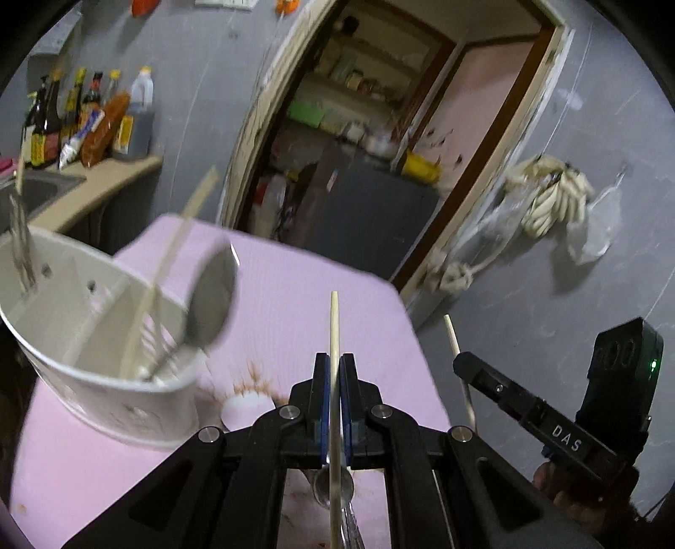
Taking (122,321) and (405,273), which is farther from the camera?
(405,273)

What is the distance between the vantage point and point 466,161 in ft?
3.328

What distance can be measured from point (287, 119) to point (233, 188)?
1264 millimetres

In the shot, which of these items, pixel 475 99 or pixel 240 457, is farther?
pixel 475 99

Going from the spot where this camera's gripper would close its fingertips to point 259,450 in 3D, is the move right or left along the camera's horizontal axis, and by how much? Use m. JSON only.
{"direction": "left", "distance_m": 0.021}

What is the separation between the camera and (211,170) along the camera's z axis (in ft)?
1.930

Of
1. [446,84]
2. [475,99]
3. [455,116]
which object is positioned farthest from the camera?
[446,84]

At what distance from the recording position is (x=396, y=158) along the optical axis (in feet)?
4.094

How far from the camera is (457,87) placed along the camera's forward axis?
1126 millimetres

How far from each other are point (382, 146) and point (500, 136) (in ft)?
2.296

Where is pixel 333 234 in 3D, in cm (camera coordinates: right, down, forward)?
(-0.2, -27.8, 119.0)

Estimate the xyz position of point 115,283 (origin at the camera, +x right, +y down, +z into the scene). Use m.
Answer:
(-0.139, -0.007, 0.123)

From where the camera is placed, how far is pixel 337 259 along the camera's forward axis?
1.289m

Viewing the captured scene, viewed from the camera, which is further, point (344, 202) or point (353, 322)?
point (344, 202)

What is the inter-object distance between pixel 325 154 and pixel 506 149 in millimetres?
969

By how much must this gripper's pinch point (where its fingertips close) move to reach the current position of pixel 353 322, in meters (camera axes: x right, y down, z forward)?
(0.030, 0.007, 0.253)

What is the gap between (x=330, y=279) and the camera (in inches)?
17.18

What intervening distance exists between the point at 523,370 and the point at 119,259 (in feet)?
2.983

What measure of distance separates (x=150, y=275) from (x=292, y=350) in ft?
0.652

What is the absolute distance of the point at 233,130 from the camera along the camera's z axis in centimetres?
53.0

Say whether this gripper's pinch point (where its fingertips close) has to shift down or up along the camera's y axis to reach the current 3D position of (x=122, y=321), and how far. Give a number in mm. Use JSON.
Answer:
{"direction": "up", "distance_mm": 18}

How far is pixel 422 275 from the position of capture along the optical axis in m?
0.916

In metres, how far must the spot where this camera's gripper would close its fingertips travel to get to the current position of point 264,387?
0.142

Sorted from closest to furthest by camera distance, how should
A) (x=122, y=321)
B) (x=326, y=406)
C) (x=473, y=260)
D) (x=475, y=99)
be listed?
(x=326, y=406) → (x=122, y=321) → (x=473, y=260) → (x=475, y=99)

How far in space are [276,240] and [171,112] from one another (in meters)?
1.339

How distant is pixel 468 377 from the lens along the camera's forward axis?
156 millimetres

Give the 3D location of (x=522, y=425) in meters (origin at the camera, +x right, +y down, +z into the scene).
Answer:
(0.109, 0.075, 0.105)
